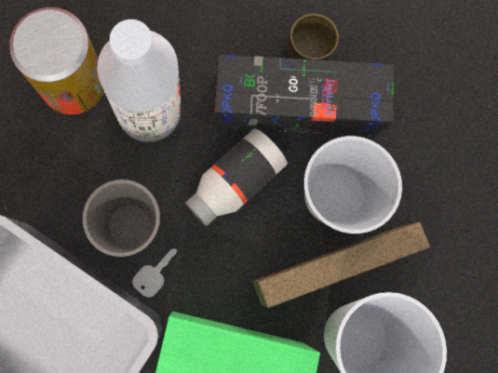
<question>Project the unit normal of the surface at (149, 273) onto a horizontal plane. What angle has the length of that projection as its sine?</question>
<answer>around 0 deg</answer>
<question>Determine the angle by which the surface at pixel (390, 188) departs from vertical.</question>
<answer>around 10 deg</answer>
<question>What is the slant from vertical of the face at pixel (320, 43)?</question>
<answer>around 90 deg</answer>
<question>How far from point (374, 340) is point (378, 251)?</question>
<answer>around 0.10 m</answer>
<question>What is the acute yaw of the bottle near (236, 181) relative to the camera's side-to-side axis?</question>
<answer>around 43 deg</answer>
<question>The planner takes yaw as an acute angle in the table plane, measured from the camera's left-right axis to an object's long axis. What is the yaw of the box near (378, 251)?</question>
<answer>around 20 deg</answer>
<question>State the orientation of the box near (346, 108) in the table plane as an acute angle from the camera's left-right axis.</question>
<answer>around 2 deg</answer>
